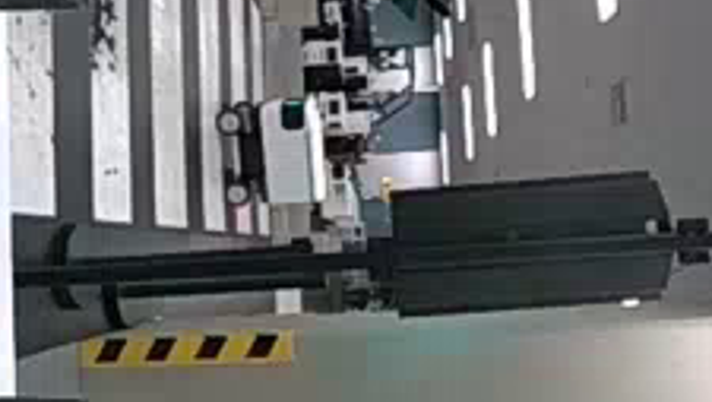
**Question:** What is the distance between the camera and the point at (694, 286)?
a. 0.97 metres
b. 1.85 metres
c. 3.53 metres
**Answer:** c

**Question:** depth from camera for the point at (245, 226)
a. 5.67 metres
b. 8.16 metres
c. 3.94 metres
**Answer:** a

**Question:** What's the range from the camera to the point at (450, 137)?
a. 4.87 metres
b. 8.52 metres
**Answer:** b

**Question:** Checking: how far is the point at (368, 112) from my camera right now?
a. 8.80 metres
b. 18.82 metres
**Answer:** a

